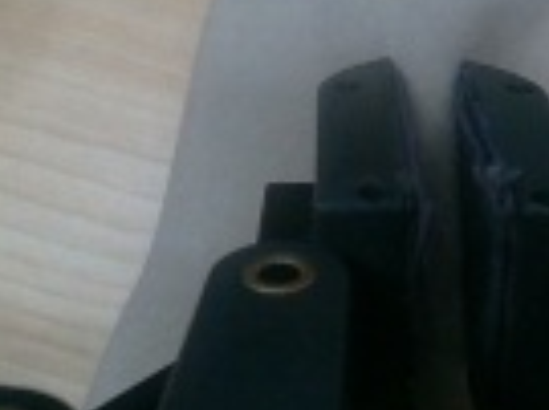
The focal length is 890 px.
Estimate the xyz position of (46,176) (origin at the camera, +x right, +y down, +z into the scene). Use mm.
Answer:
(-54, -7, 218)

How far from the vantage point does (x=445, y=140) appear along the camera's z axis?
4.56 inches

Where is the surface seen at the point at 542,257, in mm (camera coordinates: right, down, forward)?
(24, 5, 77)

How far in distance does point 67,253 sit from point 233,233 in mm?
84

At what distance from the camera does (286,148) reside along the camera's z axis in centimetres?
13.5

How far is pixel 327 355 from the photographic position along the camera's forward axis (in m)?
0.065

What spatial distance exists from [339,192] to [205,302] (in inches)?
0.68

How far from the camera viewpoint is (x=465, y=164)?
0.092 m

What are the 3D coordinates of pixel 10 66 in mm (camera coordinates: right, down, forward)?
(-70, -37, 238)

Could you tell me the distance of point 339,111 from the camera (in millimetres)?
95

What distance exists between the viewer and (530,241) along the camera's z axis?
0.077 m

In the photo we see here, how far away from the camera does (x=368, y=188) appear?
82mm

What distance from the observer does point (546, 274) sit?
7.7 cm

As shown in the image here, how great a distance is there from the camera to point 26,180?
0.717 feet

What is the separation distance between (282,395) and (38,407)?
0.055 ft
